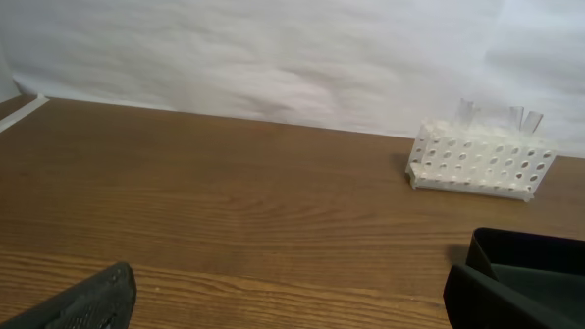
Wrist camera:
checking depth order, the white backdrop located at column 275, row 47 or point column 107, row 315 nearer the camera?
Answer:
Point column 107, row 315 is closer.
